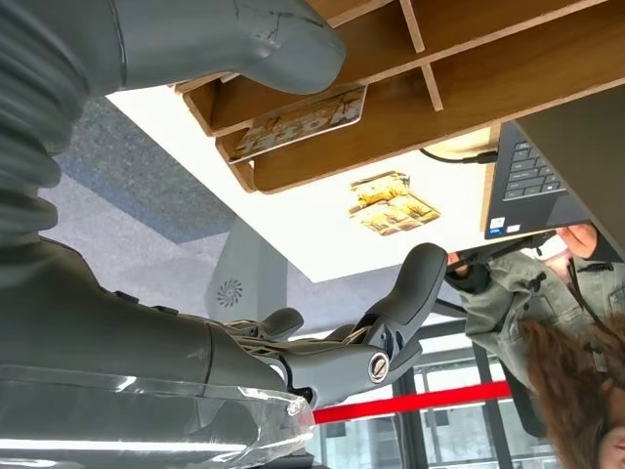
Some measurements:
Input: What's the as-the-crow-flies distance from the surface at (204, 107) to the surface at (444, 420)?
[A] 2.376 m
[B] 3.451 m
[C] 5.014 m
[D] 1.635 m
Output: [B] 3.451 m
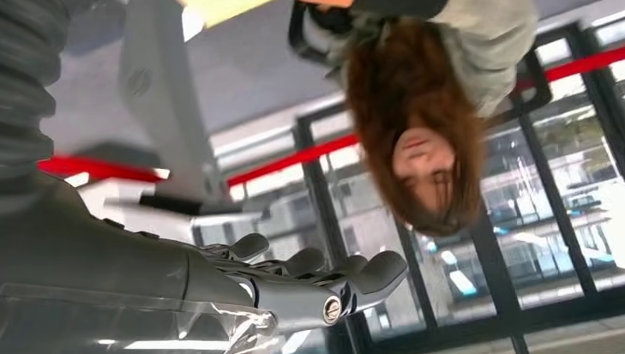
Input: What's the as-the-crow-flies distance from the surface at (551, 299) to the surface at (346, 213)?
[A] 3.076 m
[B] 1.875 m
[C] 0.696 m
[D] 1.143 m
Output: [B] 1.875 m
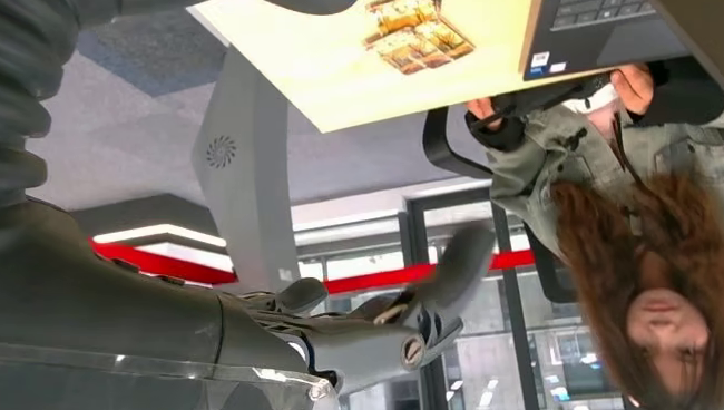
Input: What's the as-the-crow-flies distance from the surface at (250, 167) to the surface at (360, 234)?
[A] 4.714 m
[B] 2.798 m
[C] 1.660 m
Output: [B] 2.798 m
